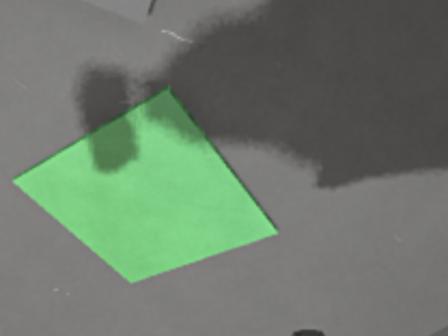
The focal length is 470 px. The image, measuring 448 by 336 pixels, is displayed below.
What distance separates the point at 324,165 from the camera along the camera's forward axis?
19.7cm

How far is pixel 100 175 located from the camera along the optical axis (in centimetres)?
19.9

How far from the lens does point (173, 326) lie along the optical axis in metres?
0.282

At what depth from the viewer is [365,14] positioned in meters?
0.159

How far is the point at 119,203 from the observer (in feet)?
0.687

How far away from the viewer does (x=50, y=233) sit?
0.750 feet

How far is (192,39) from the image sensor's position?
6.43 inches

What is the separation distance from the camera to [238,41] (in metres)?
0.164
